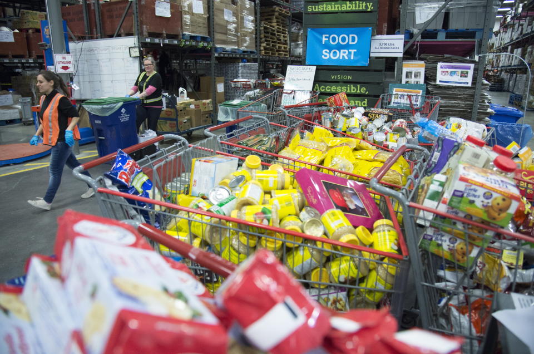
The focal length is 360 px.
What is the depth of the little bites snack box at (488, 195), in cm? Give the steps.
Endpoints: (451, 181), (517, 207)
Physical size ≈ 30.2 cm
Size in pixels = √((517 − 451)² + (207 − 181)²) = 71 px
Depth = focal length × physical size ÷ size in pixels = 360 × 30.2 ÷ 71 = 153.1 cm
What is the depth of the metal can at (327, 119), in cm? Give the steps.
Endpoints: (328, 111), (328, 128)
Physical size ≈ 20.9 cm
Size in pixels = 128 − 111 = 17 px
Depth = focal length × physical size ÷ size in pixels = 360 × 20.9 ÷ 17 = 442.6 cm
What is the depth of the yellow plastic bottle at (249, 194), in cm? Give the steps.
Endpoints: (236, 194), (264, 194)
Physical size ≈ 17.2 cm
Size in pixels = 264 − 236 = 28 px
Depth = focal length × physical size ÷ size in pixels = 360 × 17.2 ÷ 28 = 221.1 cm
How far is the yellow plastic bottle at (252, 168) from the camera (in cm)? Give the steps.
Endpoints: (252, 154), (252, 179)
Physical size ≈ 18.6 cm
Size in pixels = 179 − 154 = 25 px
Depth = focal length × physical size ÷ size in pixels = 360 × 18.6 ÷ 25 = 267.8 cm
